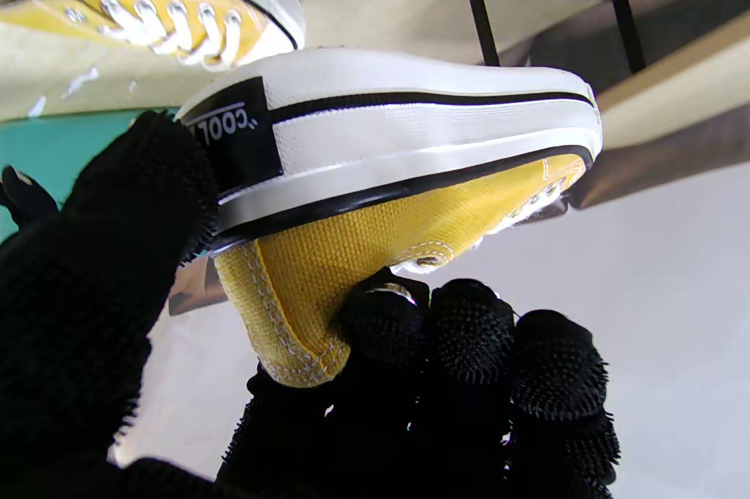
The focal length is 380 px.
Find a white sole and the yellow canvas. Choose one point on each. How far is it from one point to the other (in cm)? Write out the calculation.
White sole: at (404, 119), depth ≈ 9.3 cm
Yellow canvas: at (348, 258), depth ≈ 9.4 cm
Offset across the image ≈ 3.6 cm
Depth offset = 9.4 - 9.3 = 0.1 cm
Total distance = sqrt(offset across the image^2 + depth offset^2) = sqrt(3.6^2 + 0.1^2) = 3.6 cm
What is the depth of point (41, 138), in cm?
38.1
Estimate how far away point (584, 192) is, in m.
0.442
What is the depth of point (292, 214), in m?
0.086
